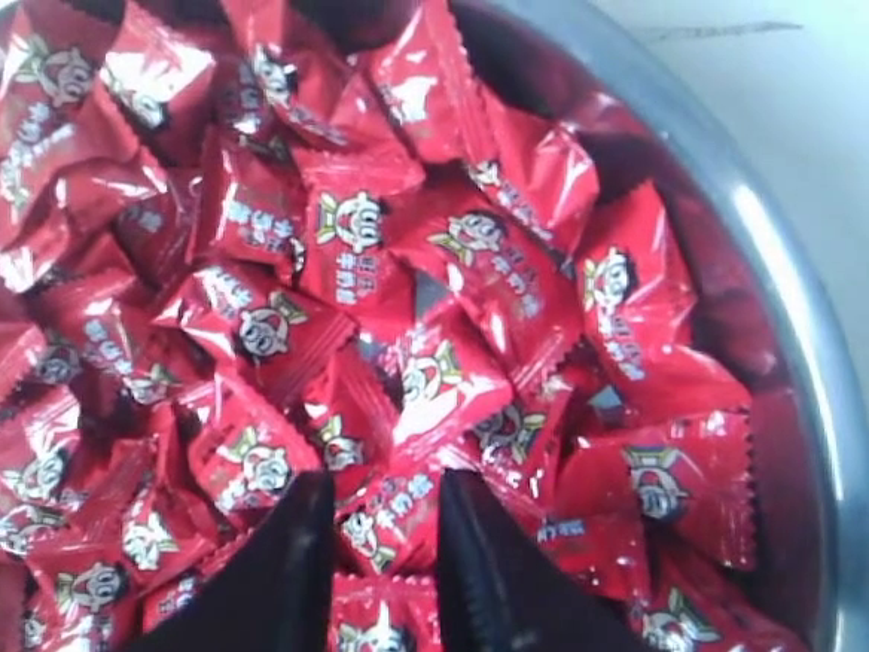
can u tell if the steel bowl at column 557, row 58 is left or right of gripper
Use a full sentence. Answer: To grasp the steel bowl at column 557, row 58, the jaws have to slide right.
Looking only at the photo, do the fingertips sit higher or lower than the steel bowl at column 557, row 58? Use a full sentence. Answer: In the photo, the fingertips appear lower than the steel bowl at column 557, row 58.
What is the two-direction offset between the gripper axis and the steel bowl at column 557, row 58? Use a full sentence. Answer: In gripper coordinates, pointing the fingers straight at the steel bowl at column 557, row 58 calls for a shift of 1.1 in to the right and 2.8 in up.
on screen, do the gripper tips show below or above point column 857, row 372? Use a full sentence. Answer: The gripper tips appear below point column 857, row 372 in the image.
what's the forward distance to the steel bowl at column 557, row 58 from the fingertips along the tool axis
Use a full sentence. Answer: For the fingertips to be even with the steel bowl at column 557, row 58, the arm must advance 1.3 in.
